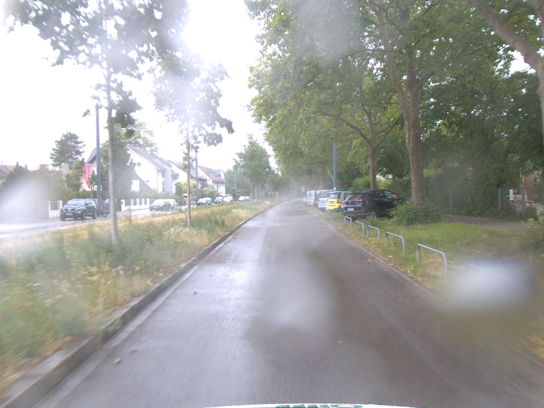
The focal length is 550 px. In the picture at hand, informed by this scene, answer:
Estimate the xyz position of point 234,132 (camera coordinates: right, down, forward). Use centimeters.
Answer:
(-127, -231, 1860)

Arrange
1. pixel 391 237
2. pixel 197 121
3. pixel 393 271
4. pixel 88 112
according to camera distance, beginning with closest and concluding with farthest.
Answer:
pixel 88 112 → pixel 393 271 → pixel 391 237 → pixel 197 121

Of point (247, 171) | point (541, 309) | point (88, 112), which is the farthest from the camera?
point (247, 171)

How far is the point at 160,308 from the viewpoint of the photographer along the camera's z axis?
7.33m

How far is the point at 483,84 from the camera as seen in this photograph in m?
28.0

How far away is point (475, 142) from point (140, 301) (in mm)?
21008

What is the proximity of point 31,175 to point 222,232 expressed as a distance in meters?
30.1

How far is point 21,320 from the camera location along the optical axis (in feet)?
16.4

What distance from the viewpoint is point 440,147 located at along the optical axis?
1192 inches

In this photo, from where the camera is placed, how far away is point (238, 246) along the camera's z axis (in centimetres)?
1537

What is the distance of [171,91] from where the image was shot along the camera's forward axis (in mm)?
16417

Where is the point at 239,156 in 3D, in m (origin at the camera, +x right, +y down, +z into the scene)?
(-2.96, -4.19, 50.79)

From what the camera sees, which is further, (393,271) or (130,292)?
(393,271)

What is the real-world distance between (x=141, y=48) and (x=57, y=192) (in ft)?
145

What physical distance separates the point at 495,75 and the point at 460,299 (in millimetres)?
19603

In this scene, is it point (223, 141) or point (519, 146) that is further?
point (519, 146)

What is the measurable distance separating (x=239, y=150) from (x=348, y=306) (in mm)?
43905

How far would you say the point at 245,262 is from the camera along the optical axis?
38.5ft

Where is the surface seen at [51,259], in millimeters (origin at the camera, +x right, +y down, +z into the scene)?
(-3475, 842, 8782)

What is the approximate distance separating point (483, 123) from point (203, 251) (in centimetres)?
1593

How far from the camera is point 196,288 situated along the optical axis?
8616 mm

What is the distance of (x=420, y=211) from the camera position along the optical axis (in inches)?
893

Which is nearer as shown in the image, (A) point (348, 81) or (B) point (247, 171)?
(A) point (348, 81)
